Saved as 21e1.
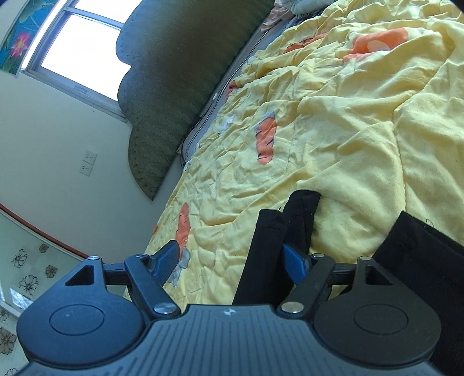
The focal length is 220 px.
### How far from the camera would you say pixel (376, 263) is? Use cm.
7.7 centimetres

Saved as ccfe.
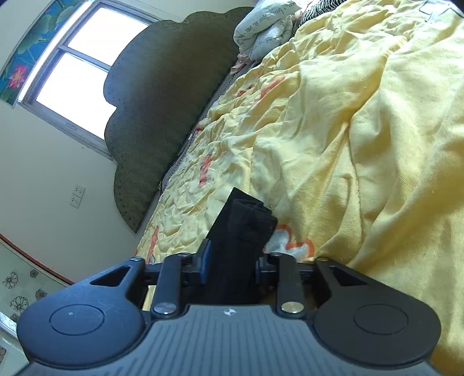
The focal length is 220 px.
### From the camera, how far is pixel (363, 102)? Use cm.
11.2 centimetres

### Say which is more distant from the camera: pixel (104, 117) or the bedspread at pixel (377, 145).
pixel (104, 117)

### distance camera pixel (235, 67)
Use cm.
113.2 centimetres

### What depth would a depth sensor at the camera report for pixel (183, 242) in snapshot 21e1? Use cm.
41.8 centimetres

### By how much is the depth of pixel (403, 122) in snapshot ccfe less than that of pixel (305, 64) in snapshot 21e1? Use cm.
18.3 centimetres

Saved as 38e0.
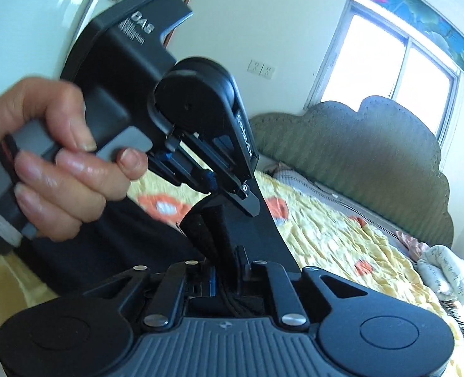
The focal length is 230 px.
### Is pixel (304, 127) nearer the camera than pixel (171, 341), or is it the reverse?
pixel (171, 341)

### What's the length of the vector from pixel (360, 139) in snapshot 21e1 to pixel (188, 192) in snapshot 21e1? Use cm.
47.7 centimetres

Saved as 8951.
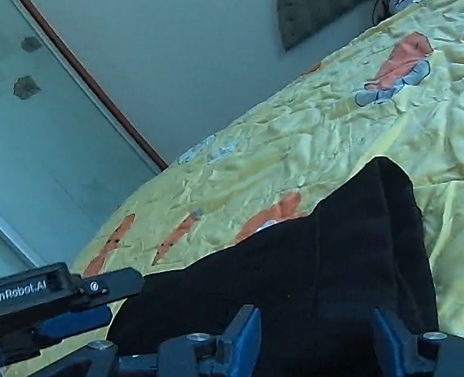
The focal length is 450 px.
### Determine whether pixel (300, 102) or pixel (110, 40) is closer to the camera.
pixel (300, 102)

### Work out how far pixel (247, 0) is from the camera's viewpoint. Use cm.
151.1 centimetres

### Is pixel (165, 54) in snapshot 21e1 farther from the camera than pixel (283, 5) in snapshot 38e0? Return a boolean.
false

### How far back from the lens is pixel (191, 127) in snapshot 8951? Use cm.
182.9 centimetres

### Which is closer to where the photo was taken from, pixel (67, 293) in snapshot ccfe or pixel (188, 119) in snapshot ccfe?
pixel (67, 293) in snapshot ccfe

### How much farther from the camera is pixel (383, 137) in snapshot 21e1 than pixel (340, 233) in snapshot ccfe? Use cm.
2.0 centimetres

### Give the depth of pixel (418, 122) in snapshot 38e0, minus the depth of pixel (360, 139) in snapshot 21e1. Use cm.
109.7 centimetres

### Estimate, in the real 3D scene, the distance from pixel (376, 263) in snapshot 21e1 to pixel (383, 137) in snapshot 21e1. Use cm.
9.0 centimetres

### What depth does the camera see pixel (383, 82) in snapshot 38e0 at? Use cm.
131.6 centimetres

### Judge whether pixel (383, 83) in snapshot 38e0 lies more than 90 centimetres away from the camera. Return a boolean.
true

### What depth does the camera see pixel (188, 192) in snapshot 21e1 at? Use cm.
56.4 centimetres

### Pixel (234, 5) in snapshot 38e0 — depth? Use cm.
134.2 centimetres

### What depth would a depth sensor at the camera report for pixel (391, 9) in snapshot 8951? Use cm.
111.9 centimetres

